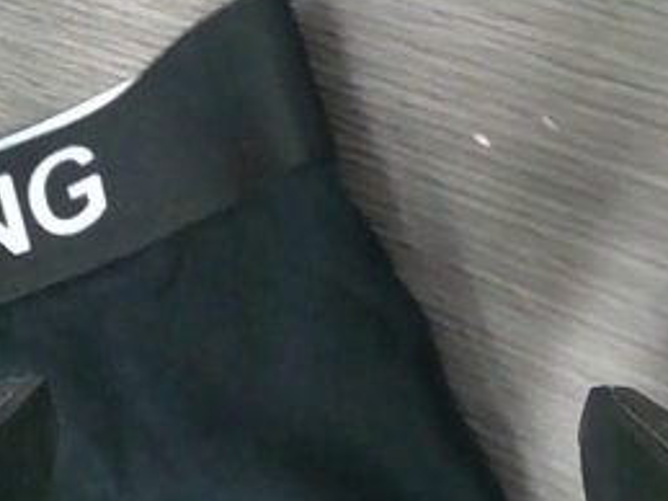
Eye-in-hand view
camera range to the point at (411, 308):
192 millimetres.
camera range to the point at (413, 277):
194 millimetres.
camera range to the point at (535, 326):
185 millimetres.
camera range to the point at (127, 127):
214 millimetres.
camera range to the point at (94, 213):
220 millimetres.
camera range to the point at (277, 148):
195 millimetres.
